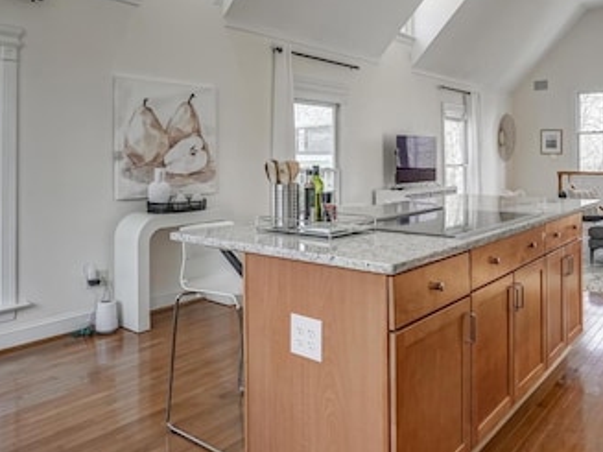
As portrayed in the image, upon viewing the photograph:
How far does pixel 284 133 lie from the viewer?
5229 mm

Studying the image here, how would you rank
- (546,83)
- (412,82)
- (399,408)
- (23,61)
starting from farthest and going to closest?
(546,83)
(412,82)
(23,61)
(399,408)

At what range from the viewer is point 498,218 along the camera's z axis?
2500 mm

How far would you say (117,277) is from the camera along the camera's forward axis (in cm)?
420

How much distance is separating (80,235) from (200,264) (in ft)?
3.22

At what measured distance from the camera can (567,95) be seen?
895 centimetres

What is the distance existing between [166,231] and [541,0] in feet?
20.4

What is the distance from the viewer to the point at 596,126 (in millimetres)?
8716

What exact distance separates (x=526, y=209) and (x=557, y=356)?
0.79 metres

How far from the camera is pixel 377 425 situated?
1701 mm

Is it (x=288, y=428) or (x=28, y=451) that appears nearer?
(x=288, y=428)

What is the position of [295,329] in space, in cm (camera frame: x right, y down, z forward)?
(-1, 34, 188)

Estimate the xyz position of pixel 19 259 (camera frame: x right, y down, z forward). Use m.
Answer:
(-1.83, 0.20, 3.77)

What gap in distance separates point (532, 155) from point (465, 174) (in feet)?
5.85

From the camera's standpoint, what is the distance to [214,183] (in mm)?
4821

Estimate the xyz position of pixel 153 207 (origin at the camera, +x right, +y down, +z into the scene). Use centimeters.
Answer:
(-110, -16, 422)

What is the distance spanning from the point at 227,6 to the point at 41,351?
3.01 metres

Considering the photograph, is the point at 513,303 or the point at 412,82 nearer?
the point at 513,303

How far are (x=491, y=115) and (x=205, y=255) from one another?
6.30 m

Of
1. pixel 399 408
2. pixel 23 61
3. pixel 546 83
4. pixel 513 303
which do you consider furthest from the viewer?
pixel 546 83

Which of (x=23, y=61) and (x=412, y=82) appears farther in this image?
(x=412, y=82)

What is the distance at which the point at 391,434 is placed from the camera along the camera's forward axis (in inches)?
66.6

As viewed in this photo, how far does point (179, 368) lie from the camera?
3.38 m
